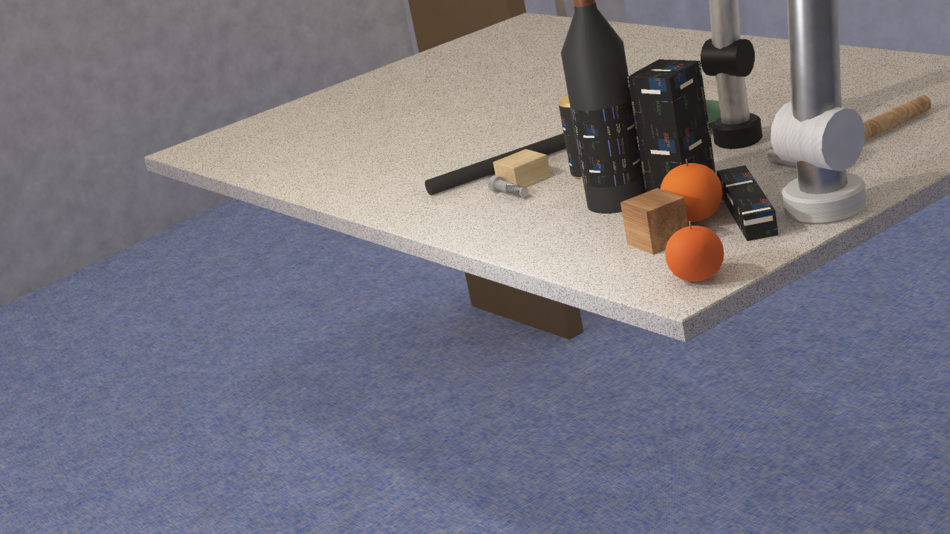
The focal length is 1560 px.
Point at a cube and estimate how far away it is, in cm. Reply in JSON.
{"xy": [653, 219], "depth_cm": 203.8}
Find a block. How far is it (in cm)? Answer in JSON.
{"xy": [523, 167], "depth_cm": 238.0}
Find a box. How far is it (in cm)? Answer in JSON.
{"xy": [670, 118], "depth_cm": 213.6}
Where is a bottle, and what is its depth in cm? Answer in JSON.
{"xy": [601, 110], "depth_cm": 216.1}
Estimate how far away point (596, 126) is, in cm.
217.1
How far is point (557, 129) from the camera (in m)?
2.63
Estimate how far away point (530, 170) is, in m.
2.39
